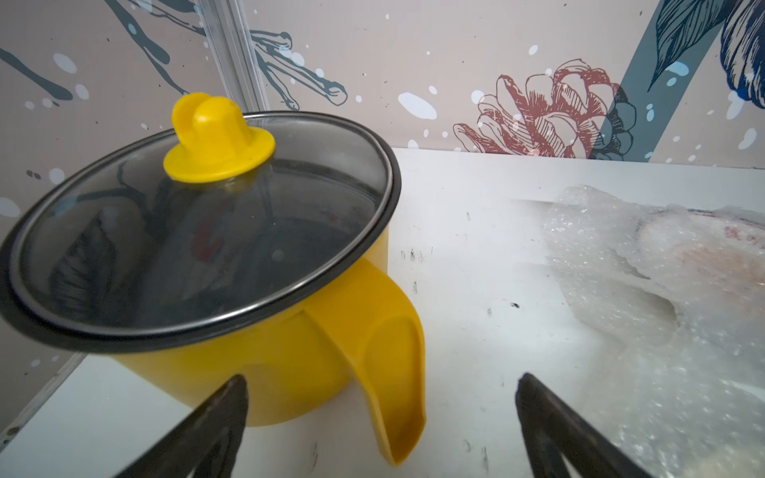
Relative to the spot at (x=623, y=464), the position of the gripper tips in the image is higher.
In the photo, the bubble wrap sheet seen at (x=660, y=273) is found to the right of the gripper.
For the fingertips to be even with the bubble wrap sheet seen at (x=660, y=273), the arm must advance 12.1 cm.
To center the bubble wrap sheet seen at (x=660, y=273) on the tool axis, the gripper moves 23.0 cm to the right and 3.9 cm down.
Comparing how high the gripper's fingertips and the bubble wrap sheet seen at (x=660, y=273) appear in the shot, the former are lower.
